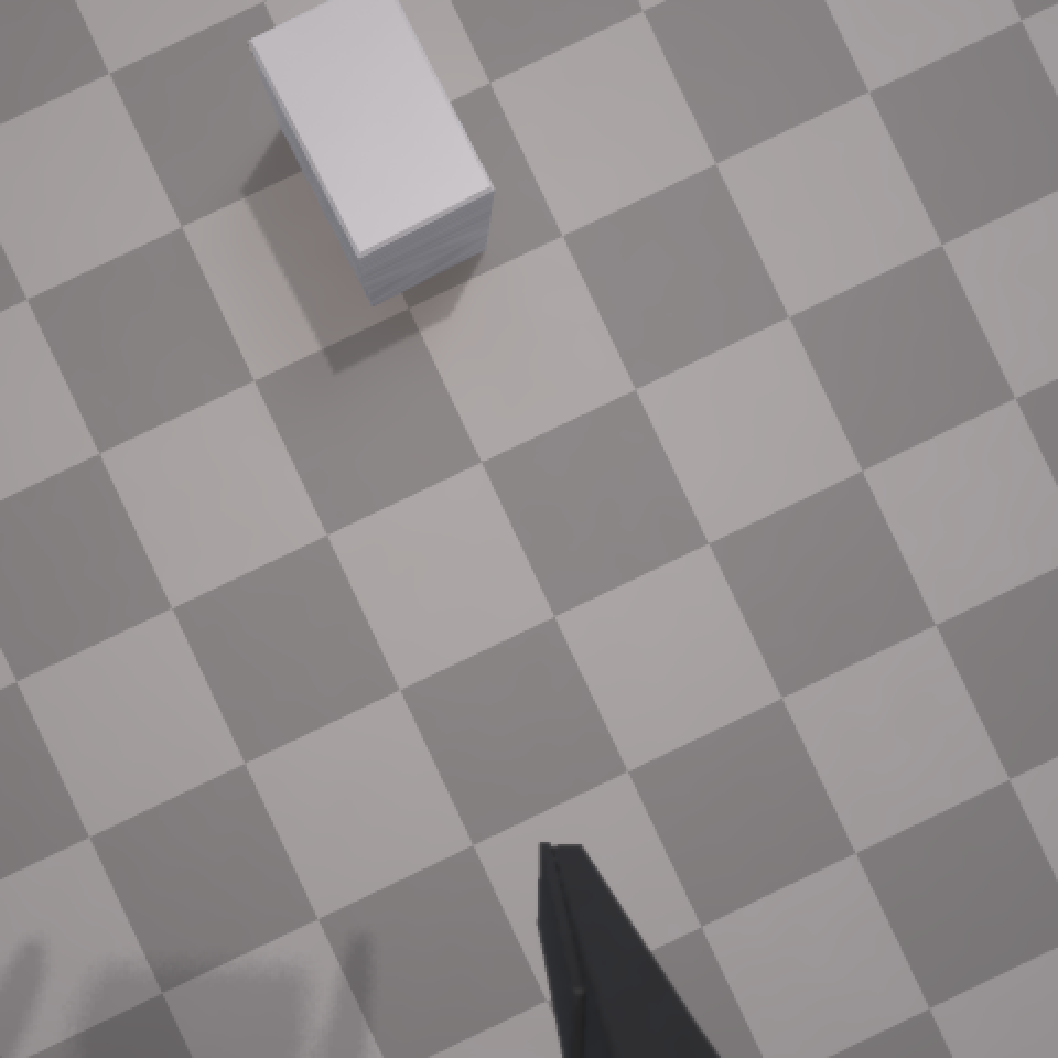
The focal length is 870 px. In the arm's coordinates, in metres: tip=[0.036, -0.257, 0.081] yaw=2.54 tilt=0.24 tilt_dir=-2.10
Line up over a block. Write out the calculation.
Block: pixel (378, 142)
Where the gripper would land: (338, 679)
Error right in the picture ~ 0.016 m
Error up in the picture ~ 0.145 m
Picture right, in the arm's axes = (cos(yaw), sin(yaw)) = (cos(2.54), sin(2.54)) = (-0.824, 0.566)
Picture up, in the arm's axes = (-sin(yaw), cos(yaw)) = (-0.566, -0.824)
Move = error right * picture right + error up * picture up = 0.016 * (-0.824, 0.566) + 0.145 * (-0.566, -0.824) = (-0.095, -0.110) m
Goal = tip + move = (0.036, -0.257) + (-0.095, -0.110) = (-0.059, -0.367) m
Distance to move = sqrt((-0.095)**2 + (-0.110)**2) = 0.145 m
Lined up to begin with (within 0.02 m)? 0.145 >= 0.02, so no
